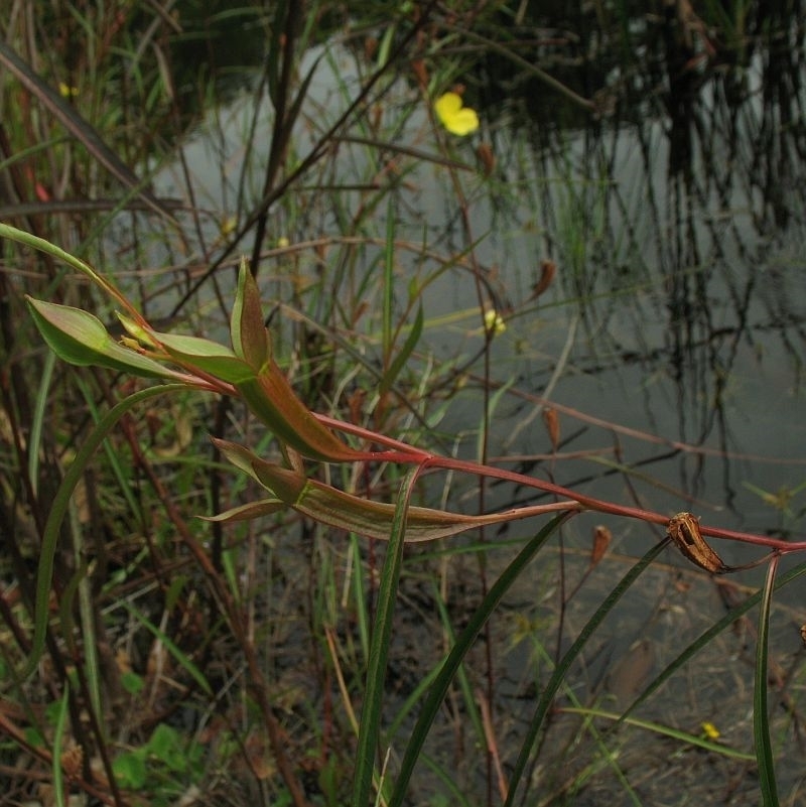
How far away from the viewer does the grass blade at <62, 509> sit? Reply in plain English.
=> In camera coordinates, the grass blade at <62, 509> has a depth of 0.271 metres.
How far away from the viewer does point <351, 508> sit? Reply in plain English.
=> In camera coordinates, point <351, 508> has a depth of 0.265 metres.
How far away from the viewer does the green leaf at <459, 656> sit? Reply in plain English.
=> In camera coordinates, the green leaf at <459, 656> has a depth of 0.260 metres.
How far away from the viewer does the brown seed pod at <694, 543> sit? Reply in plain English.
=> In camera coordinates, the brown seed pod at <694, 543> has a depth of 0.259 metres.
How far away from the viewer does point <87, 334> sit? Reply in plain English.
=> In camera coordinates, point <87, 334> has a depth of 0.239 metres.
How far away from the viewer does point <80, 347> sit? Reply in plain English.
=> In camera coordinates, point <80, 347> has a depth of 0.239 metres.
